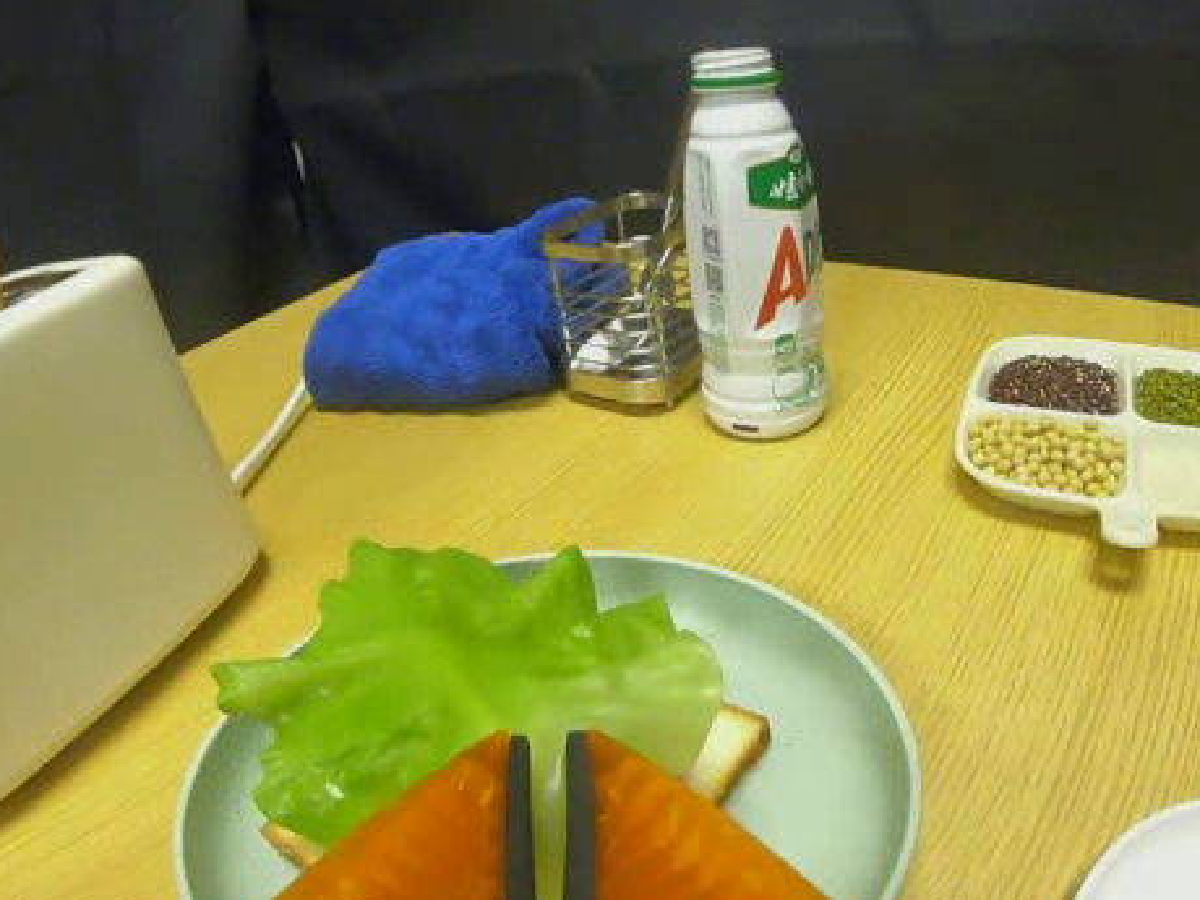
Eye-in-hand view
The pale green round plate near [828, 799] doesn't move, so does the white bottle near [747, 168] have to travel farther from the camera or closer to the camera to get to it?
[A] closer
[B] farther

A

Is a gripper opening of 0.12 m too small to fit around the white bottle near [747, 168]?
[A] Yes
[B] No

B

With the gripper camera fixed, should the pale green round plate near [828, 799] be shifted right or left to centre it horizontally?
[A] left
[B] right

A

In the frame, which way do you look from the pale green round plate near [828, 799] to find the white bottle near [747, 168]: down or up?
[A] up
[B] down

A

